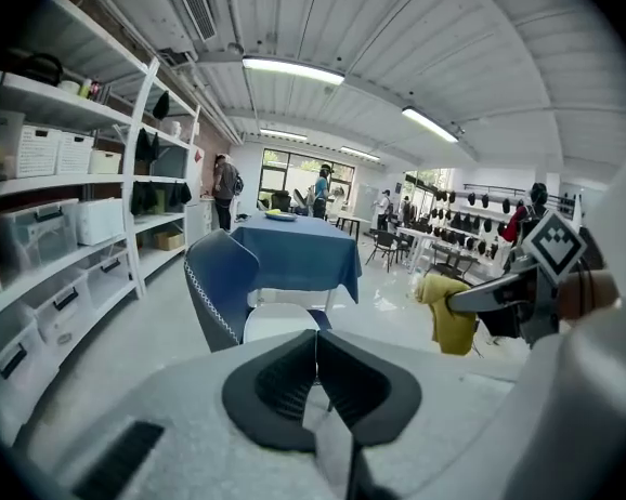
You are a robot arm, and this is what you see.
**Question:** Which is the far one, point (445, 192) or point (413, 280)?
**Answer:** Point (445, 192)

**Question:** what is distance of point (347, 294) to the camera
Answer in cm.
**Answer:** 179 cm

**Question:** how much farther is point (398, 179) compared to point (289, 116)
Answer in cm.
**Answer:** 129 cm

